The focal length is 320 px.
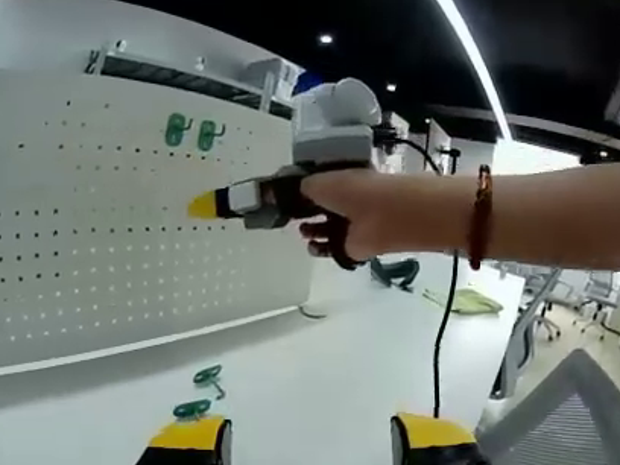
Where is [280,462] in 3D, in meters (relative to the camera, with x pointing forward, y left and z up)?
(0.255, 0.029, -0.223)

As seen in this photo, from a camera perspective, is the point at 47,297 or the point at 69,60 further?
the point at 69,60

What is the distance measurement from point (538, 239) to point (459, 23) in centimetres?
268.8

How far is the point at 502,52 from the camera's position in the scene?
2747mm

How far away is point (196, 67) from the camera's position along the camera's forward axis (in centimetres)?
217.9

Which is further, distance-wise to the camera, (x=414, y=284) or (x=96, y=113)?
(x=414, y=284)

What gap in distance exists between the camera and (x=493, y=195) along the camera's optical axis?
185 millimetres

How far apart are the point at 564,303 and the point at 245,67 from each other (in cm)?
537.6

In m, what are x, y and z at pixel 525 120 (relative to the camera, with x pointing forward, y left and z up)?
(3.991, -3.325, 1.845)

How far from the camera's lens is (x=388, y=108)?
5240 millimetres

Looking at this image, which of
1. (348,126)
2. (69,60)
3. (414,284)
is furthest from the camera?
(69,60)

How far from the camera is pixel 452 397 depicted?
0.403 m

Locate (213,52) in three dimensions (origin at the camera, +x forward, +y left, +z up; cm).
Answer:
(282.7, 96.5, 187.3)

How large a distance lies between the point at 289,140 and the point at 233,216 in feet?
1.026

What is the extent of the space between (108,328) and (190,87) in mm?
2758

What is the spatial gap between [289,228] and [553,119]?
524.6 cm

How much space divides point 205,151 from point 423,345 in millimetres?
525

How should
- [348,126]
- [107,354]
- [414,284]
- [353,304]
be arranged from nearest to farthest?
[348,126]
[107,354]
[353,304]
[414,284]

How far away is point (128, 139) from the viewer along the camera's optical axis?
345 mm

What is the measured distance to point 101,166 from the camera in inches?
12.85

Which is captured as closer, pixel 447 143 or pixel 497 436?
pixel 497 436

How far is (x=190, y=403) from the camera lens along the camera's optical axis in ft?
0.975

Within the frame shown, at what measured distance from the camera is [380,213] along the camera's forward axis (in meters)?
0.221
